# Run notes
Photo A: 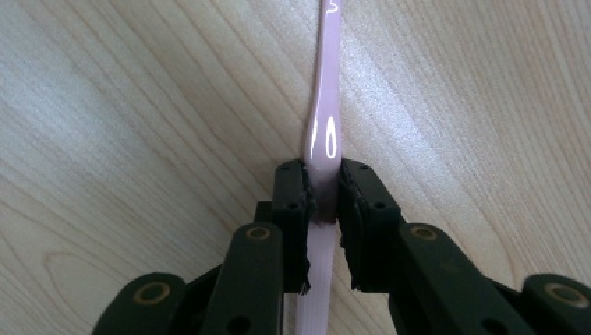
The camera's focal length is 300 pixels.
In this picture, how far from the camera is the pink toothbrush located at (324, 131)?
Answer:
10.1 centimeters
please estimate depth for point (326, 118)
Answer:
10.2 centimeters
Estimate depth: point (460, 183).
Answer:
11.3 centimeters
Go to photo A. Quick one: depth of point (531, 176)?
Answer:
11.4 centimeters
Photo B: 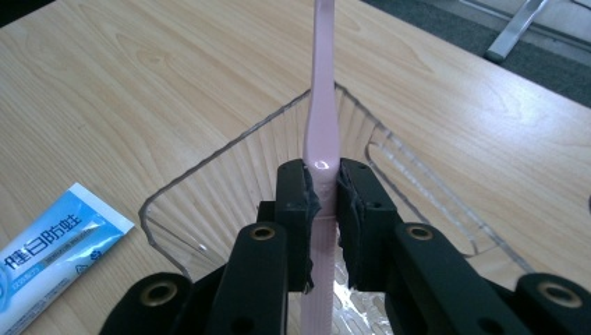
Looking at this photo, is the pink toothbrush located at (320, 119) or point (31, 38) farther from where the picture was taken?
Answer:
Point (31, 38)
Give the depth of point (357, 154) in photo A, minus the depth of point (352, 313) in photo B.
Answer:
-7.8 centimeters
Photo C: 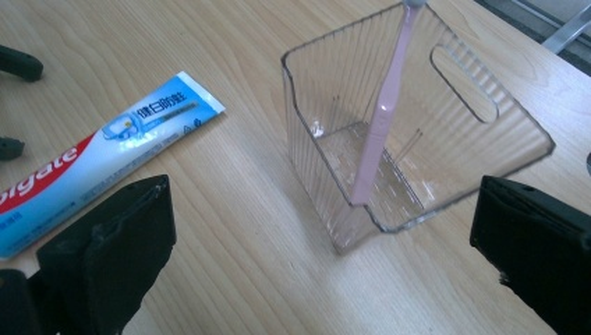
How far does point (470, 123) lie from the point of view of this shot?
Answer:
17.2 centimeters
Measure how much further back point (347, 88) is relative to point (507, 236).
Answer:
14.7 centimeters
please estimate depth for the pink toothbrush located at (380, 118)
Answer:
18.7 centimeters
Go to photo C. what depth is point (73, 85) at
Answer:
28.3 centimeters
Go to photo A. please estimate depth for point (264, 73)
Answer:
9.9 centimeters
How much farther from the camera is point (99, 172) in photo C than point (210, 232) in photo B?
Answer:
5.9 centimeters
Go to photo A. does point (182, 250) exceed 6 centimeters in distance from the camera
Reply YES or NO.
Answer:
YES
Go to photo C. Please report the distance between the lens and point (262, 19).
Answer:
32.3 centimeters
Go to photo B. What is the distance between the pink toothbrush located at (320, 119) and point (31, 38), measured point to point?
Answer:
37.0 centimeters
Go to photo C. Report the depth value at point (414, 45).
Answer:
18.7 centimeters
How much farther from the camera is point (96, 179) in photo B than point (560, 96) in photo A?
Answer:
12.5 centimeters
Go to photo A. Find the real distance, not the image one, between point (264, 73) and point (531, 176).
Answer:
10.7 centimeters
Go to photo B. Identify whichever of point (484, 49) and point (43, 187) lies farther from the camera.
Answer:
Point (484, 49)
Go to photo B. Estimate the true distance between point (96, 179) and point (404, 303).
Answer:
24.3 centimeters
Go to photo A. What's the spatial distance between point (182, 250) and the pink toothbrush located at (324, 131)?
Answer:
6.8 centimeters
